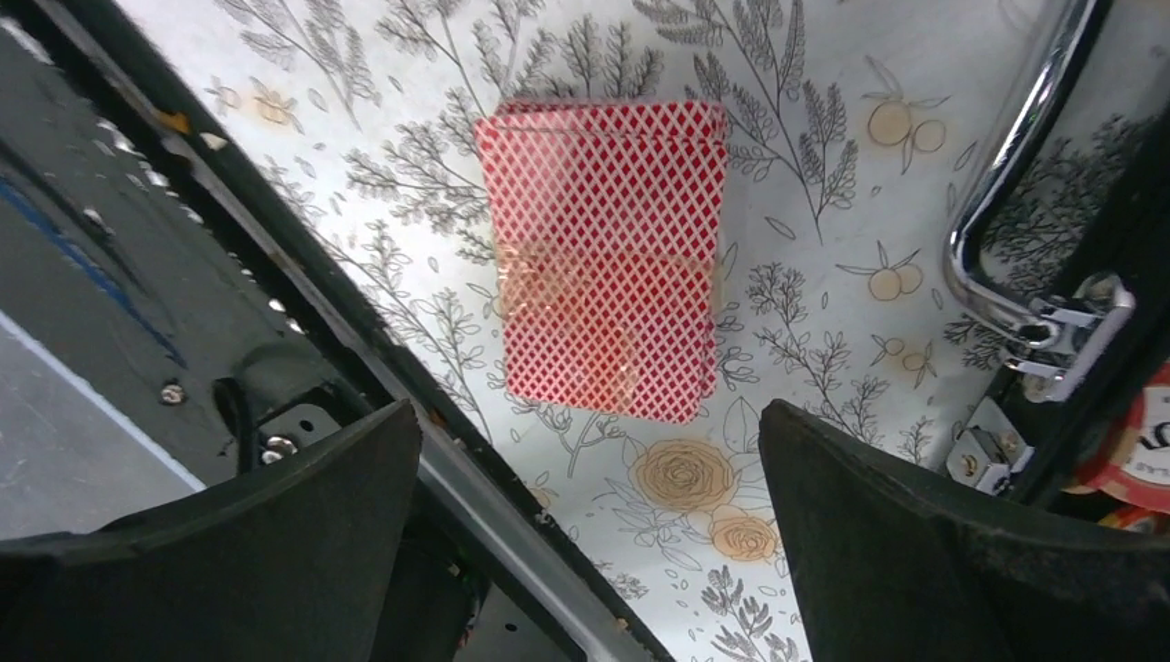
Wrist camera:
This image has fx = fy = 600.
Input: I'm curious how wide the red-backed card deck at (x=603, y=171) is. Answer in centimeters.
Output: I'd say 6.3 cm.
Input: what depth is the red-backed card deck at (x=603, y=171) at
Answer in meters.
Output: That's 0.155 m.
